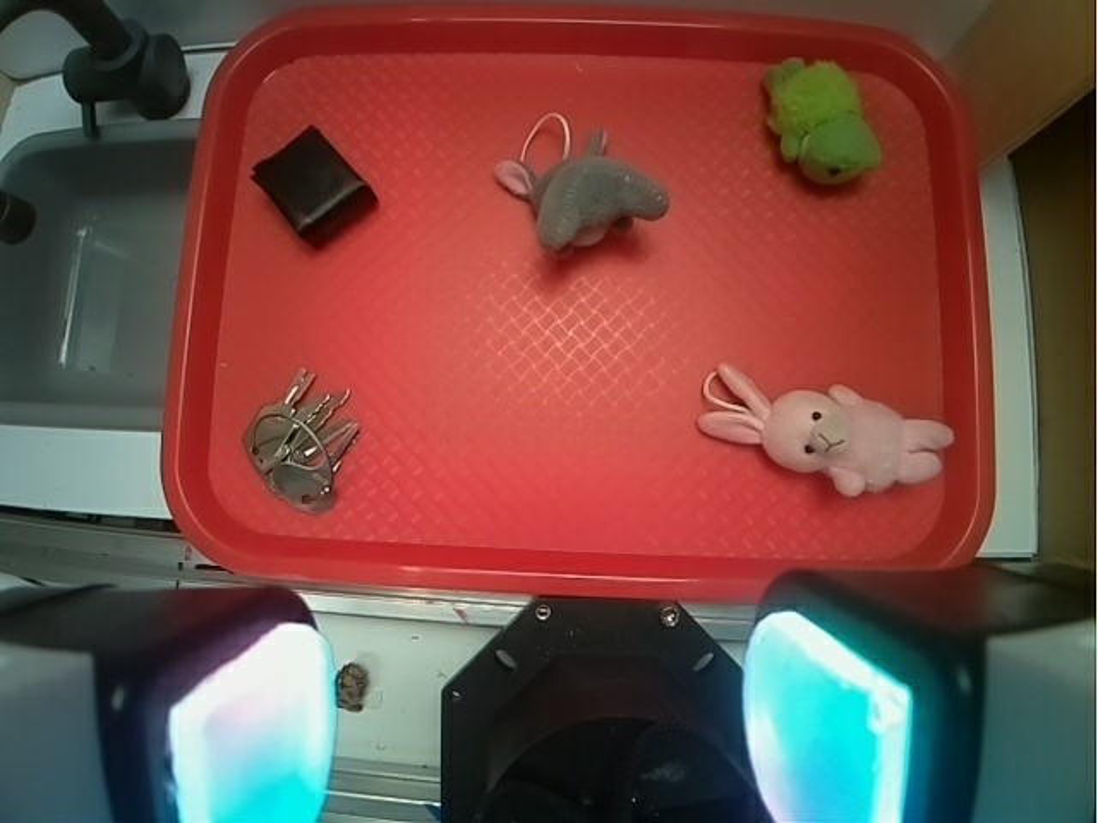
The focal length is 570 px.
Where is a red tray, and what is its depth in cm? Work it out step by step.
Location: (567, 516)
Opposite edges: (181, 286), (987, 316)
Span in the image = √((987 − 181)² + (316 − 286)²) = 807 px
True span ≈ 42.3 cm
Depth = focal length × true span ÷ span in the image = 570 × 42.3 ÷ 807 = 29.9 cm
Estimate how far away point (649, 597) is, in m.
0.266
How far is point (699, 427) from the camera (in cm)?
28.7
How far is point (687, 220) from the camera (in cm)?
29.7
